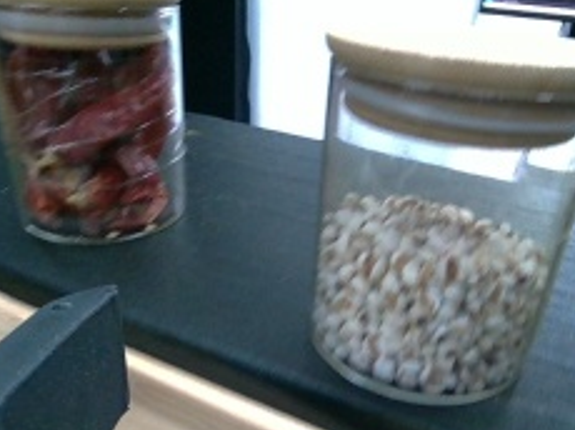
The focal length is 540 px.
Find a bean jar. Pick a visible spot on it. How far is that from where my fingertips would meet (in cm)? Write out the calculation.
Where the fingertips would meet: at (348, 323), depth ≈ 11.2 cm
Bean jar: at (453, 233), depth ≈ 12.0 cm
Ahead = object depth - fingertip depth = 12.0 - 11.2 = 0.8 cm
Right of the fingertips ≈ 2.4 cm
Down from the fingertips ≈ -1.9 cm
Total distance = sqrt(ahead^2 + right^2 + down^2) = sqrt(0.8^2 + 2.4^2 + (-1.9)^2) = 3.2 cm
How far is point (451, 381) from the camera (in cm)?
13.2
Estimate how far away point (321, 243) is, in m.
0.14
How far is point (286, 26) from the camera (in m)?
1.70
